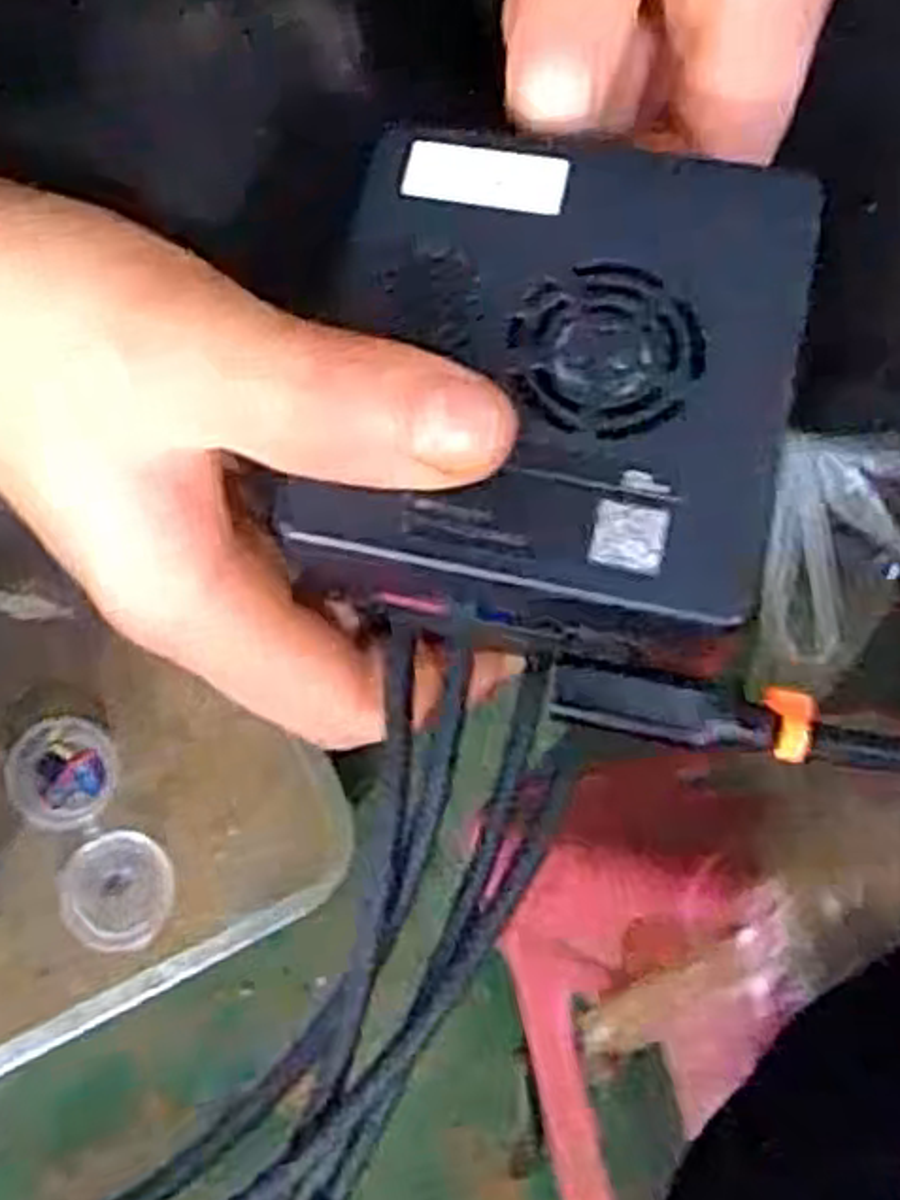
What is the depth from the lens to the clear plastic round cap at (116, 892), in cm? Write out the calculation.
Edges: (116, 830), (116, 954)
Real size across the line of sight: about 4.8 cm
Size in the image = 954 - 830 = 124 px
Focal length: about 1180 px
Distance from the camera = focal length * real size / size in the image = 1180 * 4.8 / 124 = 45.7 cm
